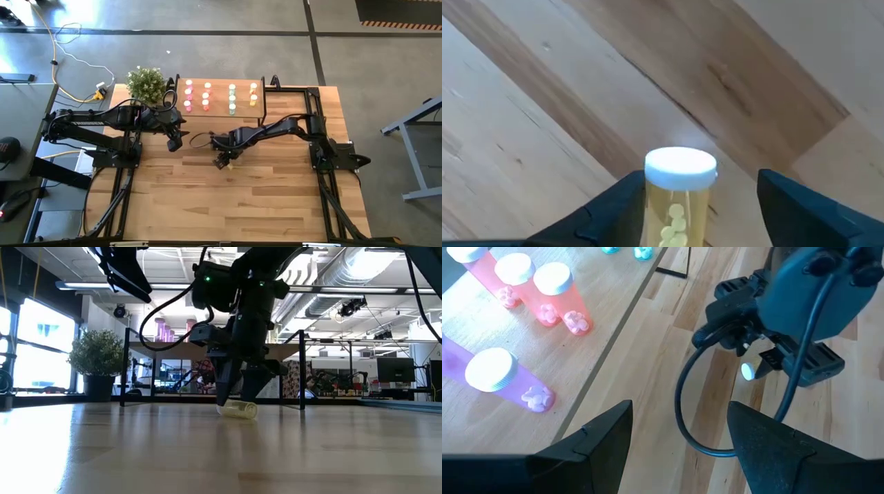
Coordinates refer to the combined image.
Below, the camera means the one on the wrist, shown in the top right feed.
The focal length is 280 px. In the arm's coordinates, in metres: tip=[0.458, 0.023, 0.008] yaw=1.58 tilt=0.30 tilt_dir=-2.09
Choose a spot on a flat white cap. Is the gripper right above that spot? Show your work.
Flat white cap: at (681, 167)
Spot straight below the gripper: (705, 180)
Error right in the image ≈ -0.008 m
Error up in the image ≈ 0.007 m
Image right, in the arm's axes = (cos(yaw), sin(yaw)) = (cos(1.58), sin(1.58)) = (-0.009, 1.000)
Image up, in the arm's axes = (-sin(yaw), cos(yaw)) = (-1.000, -0.009)
Move = error right × image right + error up × image up = -0.008 × (-0.009, 1.000) + 0.007 × (-1.000, -0.009) = (-0.007, -0.008) m
Target = tip + move = (0.458, 0.023) + (-0.007, -0.008) = (0.451, 0.015) m
Distance to move = √((-0.007)² + (-0.008)²) = 0.011 m
Lined up (within 0.02 m)? 0.011 < 0.02, so yes
